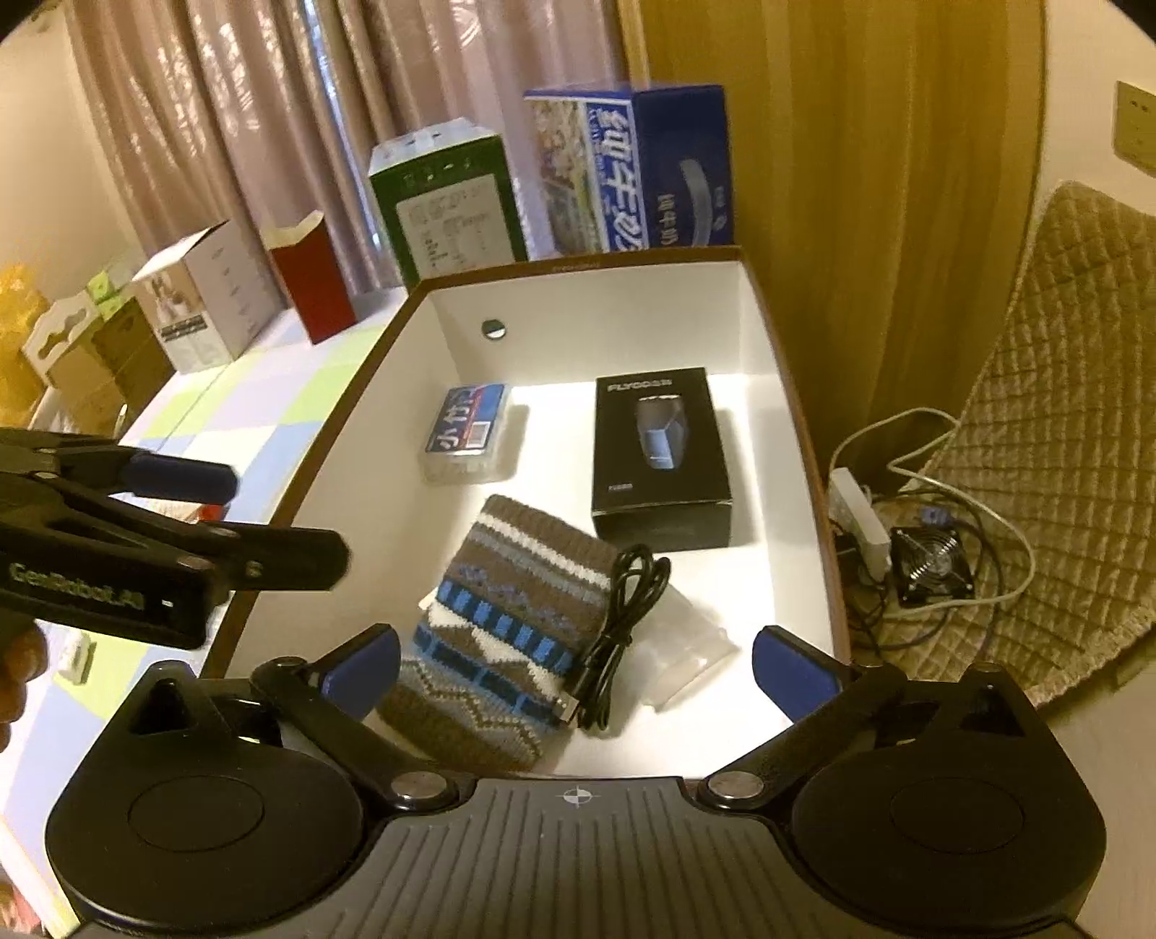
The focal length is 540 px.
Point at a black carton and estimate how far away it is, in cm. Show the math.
Position in the image: (660, 464)
Edge pixels: (593, 467), (723, 456)
Span in pixels = √((723 − 593)² + (467 − 456)²) = 130 px
Physical span ≈ 7.8 cm
Depth = focal length × physical span / span in pixels = 540 × 7.8 / 130 = 32.4 cm
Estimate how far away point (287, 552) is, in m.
0.141
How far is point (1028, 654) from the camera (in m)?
0.434
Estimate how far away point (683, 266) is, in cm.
36.1
